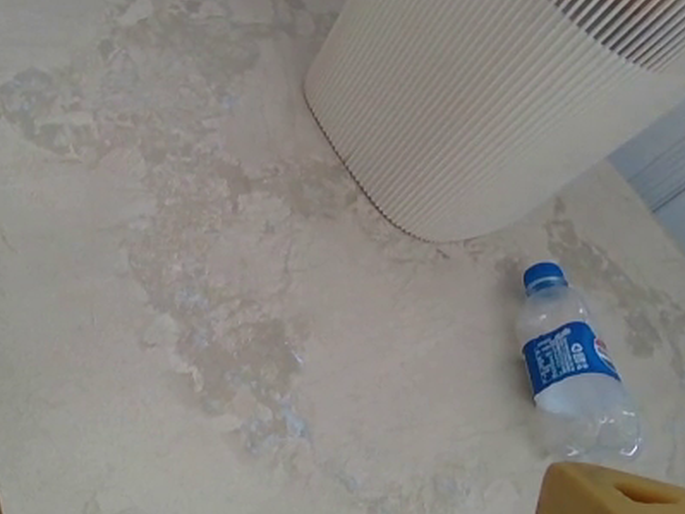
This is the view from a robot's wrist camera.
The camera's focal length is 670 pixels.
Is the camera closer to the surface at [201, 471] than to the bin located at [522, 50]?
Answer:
yes
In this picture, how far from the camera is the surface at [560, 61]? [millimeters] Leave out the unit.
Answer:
407
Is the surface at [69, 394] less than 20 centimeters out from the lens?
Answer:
no
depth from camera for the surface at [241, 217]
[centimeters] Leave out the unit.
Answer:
45.3
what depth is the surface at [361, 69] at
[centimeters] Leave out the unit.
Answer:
49.9
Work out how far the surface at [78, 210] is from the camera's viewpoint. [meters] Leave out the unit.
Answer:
0.384
